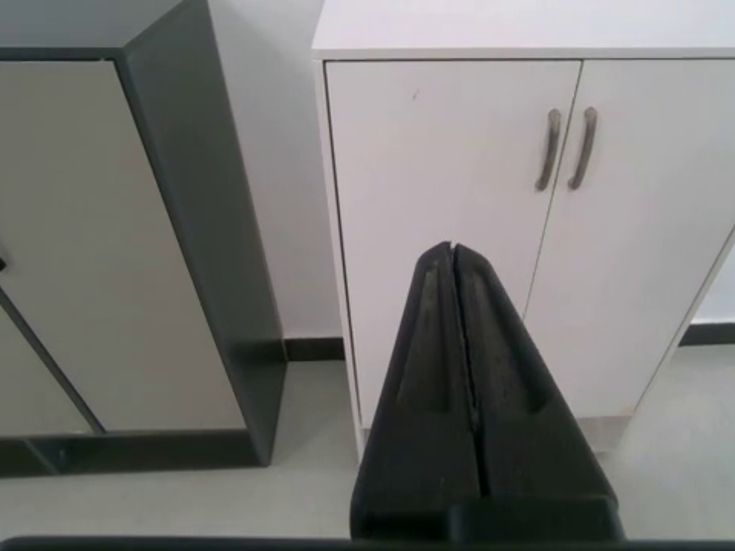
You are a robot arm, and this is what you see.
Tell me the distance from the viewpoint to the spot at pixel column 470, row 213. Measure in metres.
0.548 metres

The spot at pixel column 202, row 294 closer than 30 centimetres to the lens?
No

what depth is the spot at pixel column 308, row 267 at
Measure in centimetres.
94.0 centimetres

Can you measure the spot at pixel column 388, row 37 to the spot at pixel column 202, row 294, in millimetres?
372 millimetres

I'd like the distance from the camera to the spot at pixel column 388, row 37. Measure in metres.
0.459 metres

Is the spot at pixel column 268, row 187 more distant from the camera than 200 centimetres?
No

